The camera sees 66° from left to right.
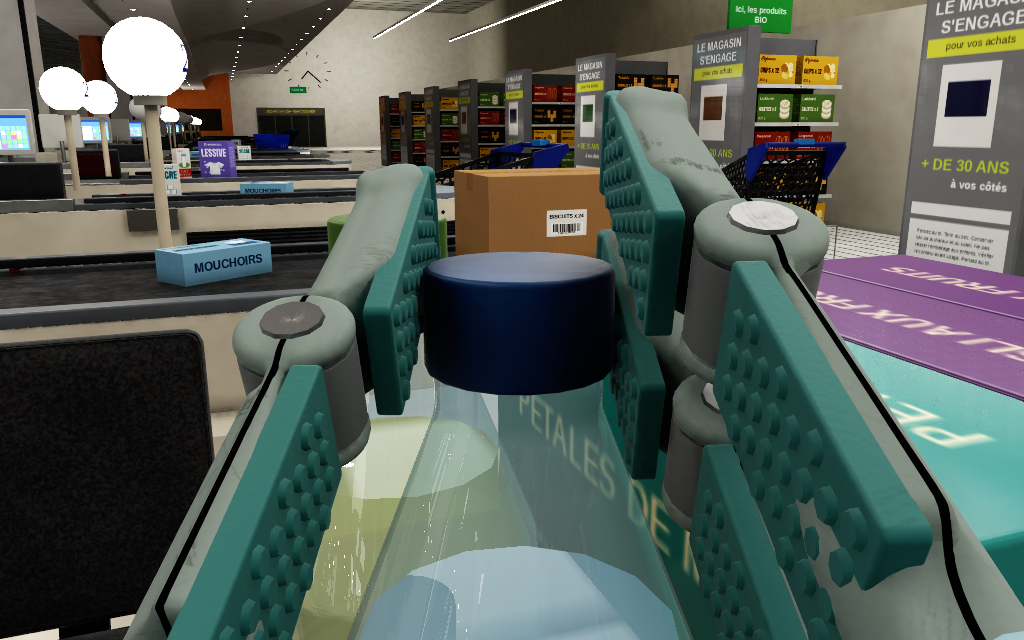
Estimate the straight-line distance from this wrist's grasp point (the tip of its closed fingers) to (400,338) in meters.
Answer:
0.032

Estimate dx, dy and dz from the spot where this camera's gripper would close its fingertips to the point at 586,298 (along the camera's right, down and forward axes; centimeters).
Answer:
(1.0, 0.7, -1.4)

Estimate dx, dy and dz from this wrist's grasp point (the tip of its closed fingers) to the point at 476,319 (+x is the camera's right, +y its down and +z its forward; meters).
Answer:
(-0.006, 0.010, -0.016)

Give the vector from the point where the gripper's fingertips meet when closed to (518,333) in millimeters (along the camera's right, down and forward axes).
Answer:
(0, 12, -17)

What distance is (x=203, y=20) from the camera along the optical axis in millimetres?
19029

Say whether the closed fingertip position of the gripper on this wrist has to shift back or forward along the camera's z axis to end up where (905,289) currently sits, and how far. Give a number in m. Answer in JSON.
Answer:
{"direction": "forward", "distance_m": 0.132}

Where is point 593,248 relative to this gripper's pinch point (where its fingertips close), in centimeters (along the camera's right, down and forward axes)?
(19.1, -15.8, 172.8)

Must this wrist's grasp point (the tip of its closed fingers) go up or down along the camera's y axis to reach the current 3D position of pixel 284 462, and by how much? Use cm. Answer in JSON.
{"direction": "down", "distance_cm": 2.4}

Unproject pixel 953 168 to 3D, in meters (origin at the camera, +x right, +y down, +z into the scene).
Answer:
(3.032, -1.040, 5.413)

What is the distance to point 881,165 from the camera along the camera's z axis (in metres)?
8.832

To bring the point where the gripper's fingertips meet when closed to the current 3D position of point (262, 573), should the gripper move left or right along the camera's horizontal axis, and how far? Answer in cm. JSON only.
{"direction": "left", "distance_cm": 2.3}

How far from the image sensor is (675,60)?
12.604 meters

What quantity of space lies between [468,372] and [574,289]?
0.020m

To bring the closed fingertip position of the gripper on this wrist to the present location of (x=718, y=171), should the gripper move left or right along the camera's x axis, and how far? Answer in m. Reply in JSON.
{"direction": "right", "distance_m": 0.026}

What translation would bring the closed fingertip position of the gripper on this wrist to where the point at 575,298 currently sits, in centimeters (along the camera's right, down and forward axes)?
(0.8, 0.7, -1.6)

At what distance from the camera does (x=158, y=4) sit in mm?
13284

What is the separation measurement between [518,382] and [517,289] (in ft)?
0.045

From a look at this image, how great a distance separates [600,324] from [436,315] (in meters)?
0.025

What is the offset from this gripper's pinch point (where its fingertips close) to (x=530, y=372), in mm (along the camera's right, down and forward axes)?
(2, 18, -15)

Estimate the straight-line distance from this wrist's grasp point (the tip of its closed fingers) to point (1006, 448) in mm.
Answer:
88
